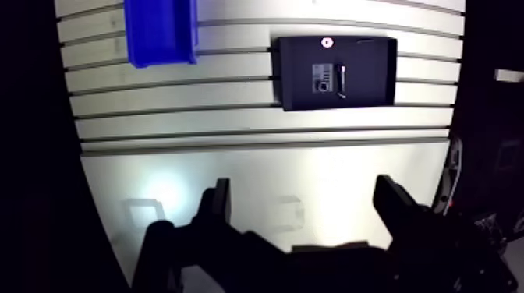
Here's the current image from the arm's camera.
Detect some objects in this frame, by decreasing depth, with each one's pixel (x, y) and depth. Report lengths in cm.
- black safe box: [332, 72], 49.9 cm
- blue plastic bin: [159, 32], 46.1 cm

